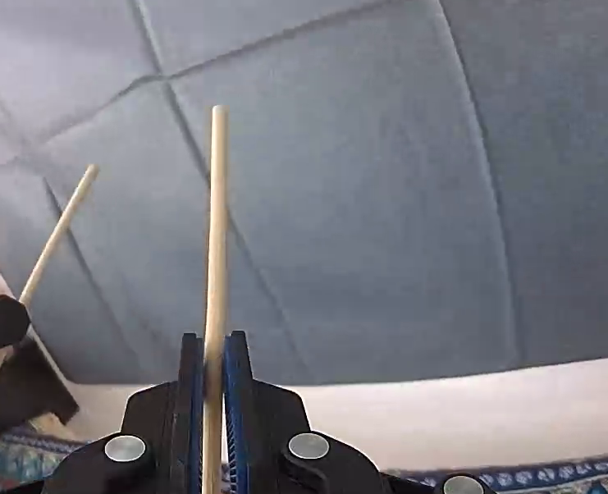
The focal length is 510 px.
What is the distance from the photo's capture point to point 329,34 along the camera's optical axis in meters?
0.309

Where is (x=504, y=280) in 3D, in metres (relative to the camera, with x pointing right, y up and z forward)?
(0.152, -0.025, 0.359)

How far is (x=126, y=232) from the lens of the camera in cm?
45.5

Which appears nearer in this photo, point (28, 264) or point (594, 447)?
point (594, 447)

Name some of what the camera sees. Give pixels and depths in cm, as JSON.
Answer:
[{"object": "cluttered dark side shelf", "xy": [7, 385], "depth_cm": 57.8}]

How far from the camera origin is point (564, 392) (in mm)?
377

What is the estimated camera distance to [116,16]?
0.344 meters

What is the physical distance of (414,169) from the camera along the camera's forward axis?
1.111ft

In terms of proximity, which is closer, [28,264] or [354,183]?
[354,183]

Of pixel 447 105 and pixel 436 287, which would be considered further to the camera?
pixel 436 287

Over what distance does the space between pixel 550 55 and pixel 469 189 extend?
10.7 cm

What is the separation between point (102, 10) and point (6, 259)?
1.202 ft

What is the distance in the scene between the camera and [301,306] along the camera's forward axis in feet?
1.415

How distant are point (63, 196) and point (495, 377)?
1.446ft

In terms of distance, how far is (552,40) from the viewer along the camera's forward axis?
267 mm

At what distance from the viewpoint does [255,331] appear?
1.525ft

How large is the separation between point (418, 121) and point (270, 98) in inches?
4.11

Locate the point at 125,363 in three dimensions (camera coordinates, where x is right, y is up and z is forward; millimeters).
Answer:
(-209, -142, 567)
